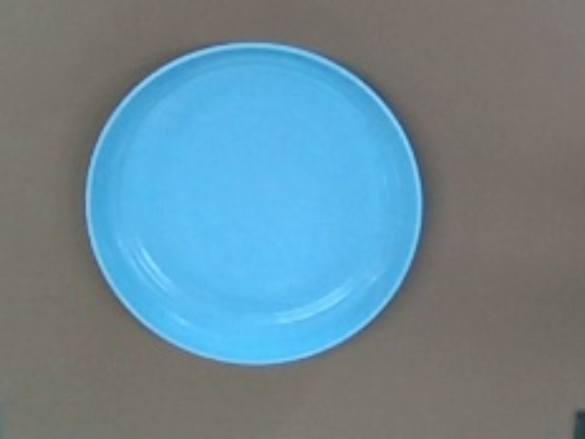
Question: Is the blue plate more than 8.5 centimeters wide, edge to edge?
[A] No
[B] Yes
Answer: B

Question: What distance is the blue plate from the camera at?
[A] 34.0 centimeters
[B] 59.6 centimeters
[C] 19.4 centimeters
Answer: B

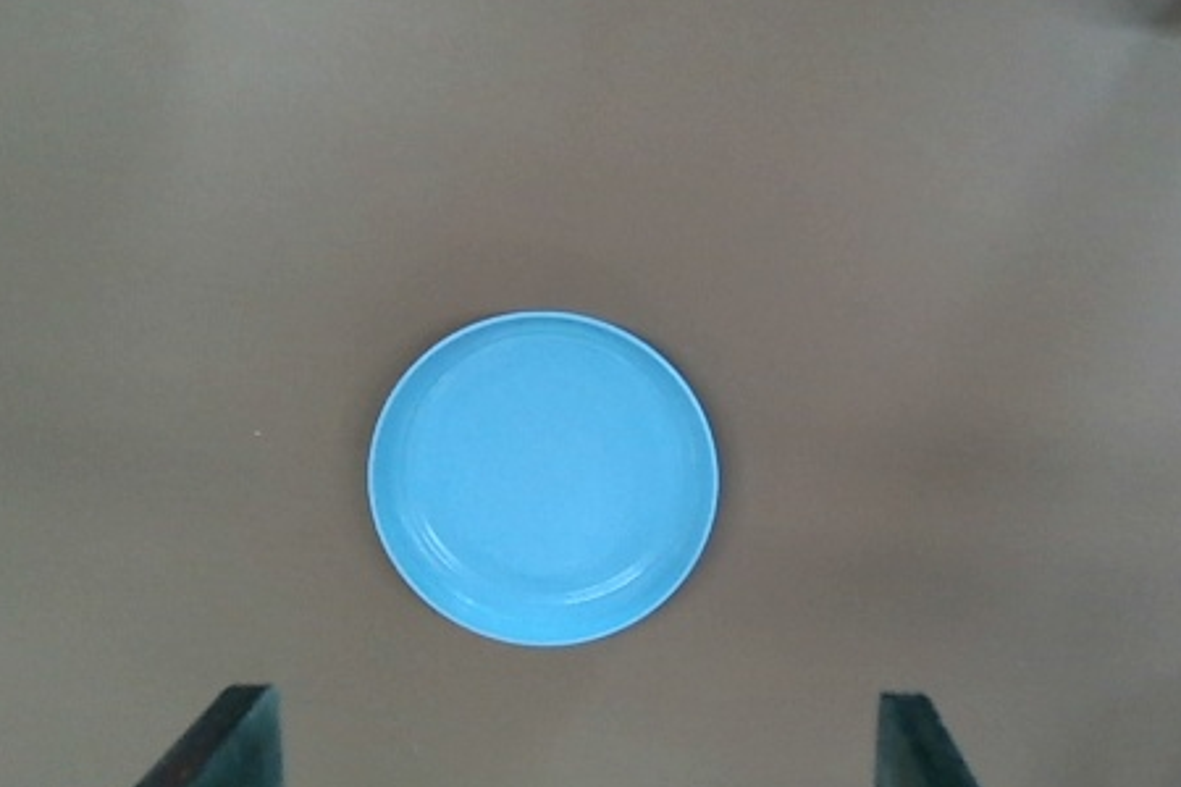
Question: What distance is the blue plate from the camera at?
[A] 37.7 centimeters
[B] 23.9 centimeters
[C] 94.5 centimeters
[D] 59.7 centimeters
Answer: D

